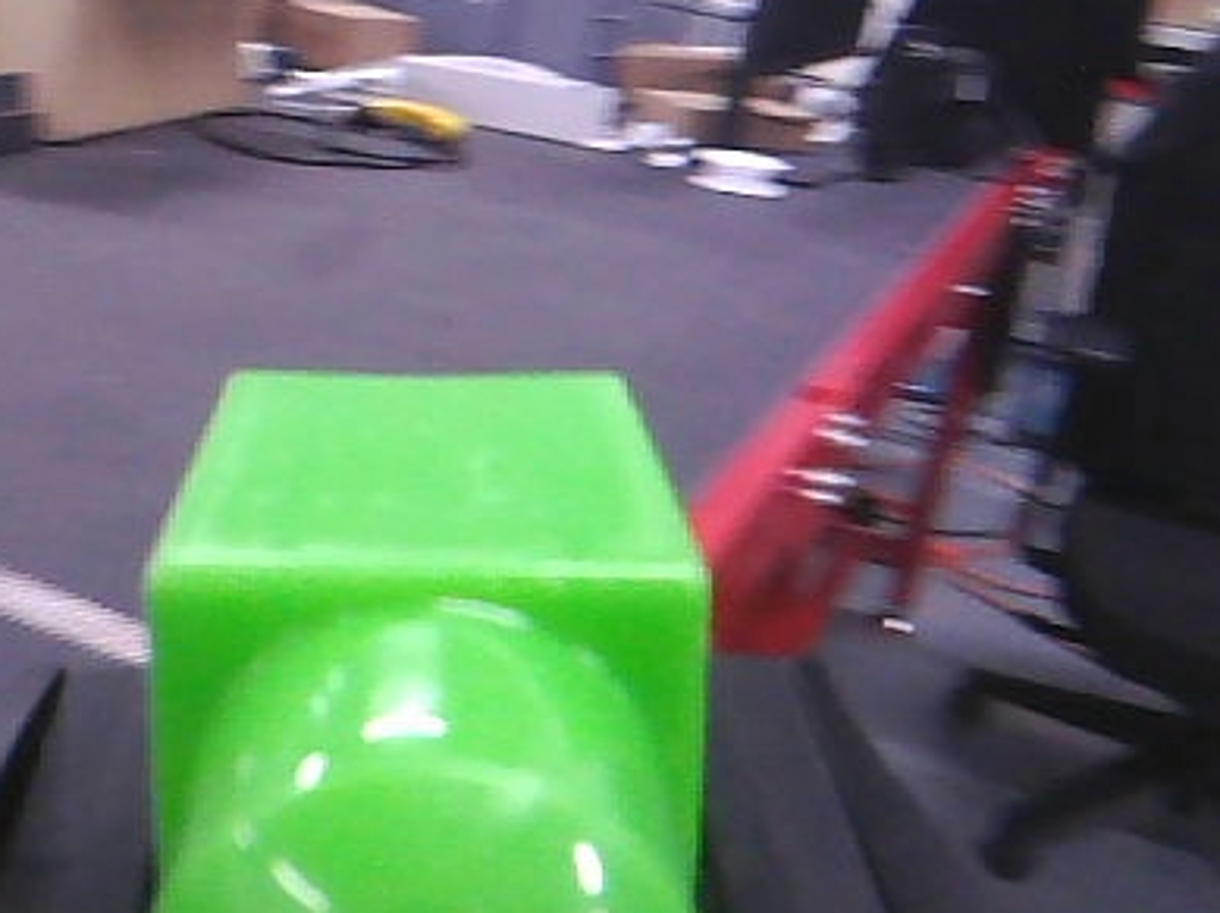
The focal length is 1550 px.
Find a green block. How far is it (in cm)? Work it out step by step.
Pixel: (428, 594)
Edges: (155, 759), (700, 759)
Apparent span = 700 - 155 = 545 px
Actual span ≈ 3.3 cm
Distance = focal length · actual span / apparent span = 1550 · 3.3 / 545 = 9.4 cm
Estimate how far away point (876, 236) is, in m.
1.84
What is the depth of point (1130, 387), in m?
2.19
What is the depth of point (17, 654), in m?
0.73
